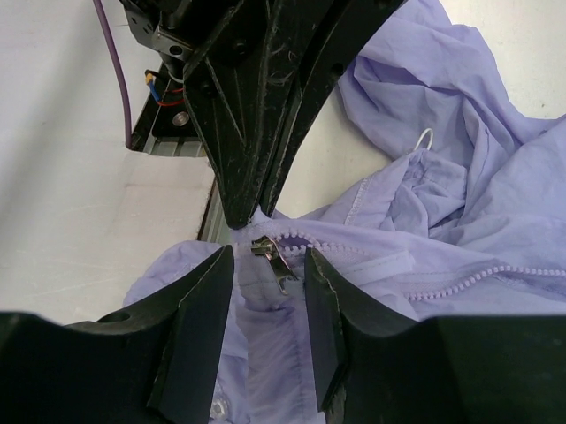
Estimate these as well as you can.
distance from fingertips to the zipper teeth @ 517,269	14.6 cm
